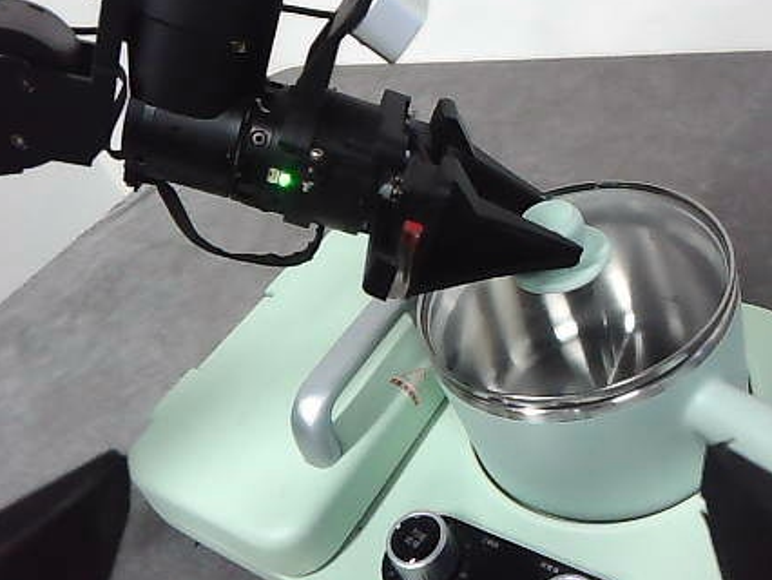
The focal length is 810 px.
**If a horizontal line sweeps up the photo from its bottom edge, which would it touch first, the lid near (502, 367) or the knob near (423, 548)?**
the knob

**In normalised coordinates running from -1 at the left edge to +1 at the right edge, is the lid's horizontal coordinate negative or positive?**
positive

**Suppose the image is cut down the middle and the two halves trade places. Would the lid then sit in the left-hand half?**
yes

